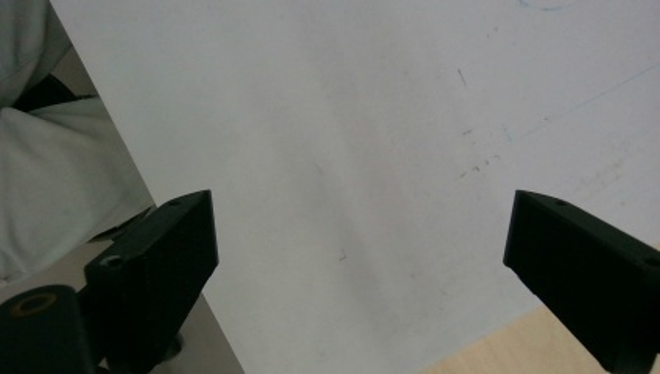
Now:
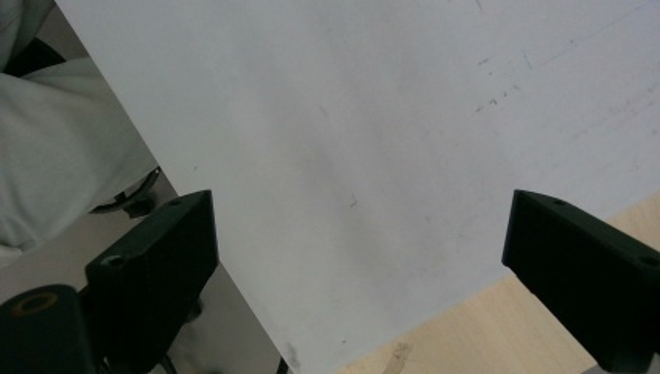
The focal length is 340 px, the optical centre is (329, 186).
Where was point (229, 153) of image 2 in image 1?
[227, 205]
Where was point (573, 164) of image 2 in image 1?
hidden
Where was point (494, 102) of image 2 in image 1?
[476, 169]
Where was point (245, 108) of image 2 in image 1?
[245, 163]
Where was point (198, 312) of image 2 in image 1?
[177, 350]
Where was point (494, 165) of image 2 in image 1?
[476, 228]
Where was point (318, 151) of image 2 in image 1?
[312, 207]
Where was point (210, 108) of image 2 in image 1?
[213, 162]
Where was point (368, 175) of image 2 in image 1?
[358, 231]
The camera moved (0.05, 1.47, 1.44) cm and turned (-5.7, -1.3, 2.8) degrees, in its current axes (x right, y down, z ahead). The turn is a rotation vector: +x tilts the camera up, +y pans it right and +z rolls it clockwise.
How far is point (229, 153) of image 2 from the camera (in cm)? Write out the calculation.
Match in image 1: (227, 205)
Lens distortion: small
Without the rotation = (227, 205) rotated by (5.7, 1.3, -2.8) degrees = (236, 176)
Shift in y = 176 − 153 = 23 px
Pixels from centre = 176 − 186 = -10 px
Depth = (focal length × move down − pixels from centre × move ahead) / shift = (340 × 1.47 − (-10) × 1.44) / 23 = (499.8 − (-14.4)) / 23 = 514.2 / 23 = 22.4 cm
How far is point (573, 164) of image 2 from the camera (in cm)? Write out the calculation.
Match in image 1: hidden, so can't triangulate
Depth ≈ 23.7 cm
